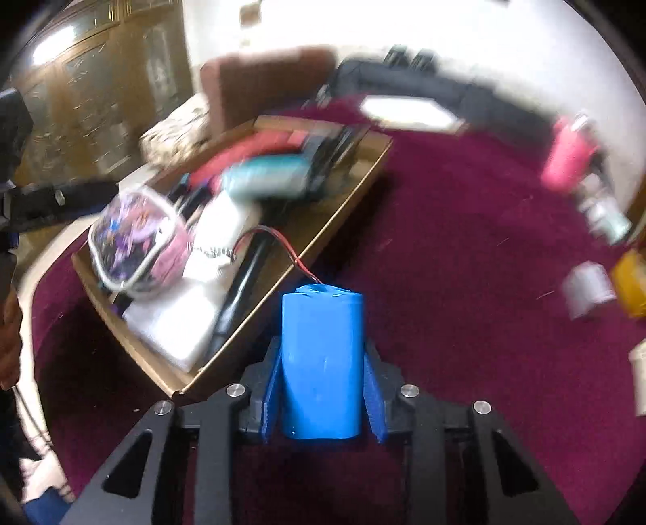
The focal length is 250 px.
Need depth of the spot at (246, 265) from the camera. Use cm. Digits only.
15
Compare the depth of the spot at (498, 253) and the spot at (132, 228). Which is farther?
spot at (498, 253)
Report the depth value at the spot at (386, 187). Use cm. Digits only.
24
How far does the camera sit from the spot at (188, 116)? Use cm. Digits only.
174
How far is the spot at (246, 265) located from the spot at (513, 389)? Use cm. Digits only.
20
Give me the range from the camera to the spot at (513, 389). Use cm. Digits only.
11
Roughly how far is the spot at (188, 116) from the spot at (498, 253) in the actual scene? Use cm. Digits only.
257
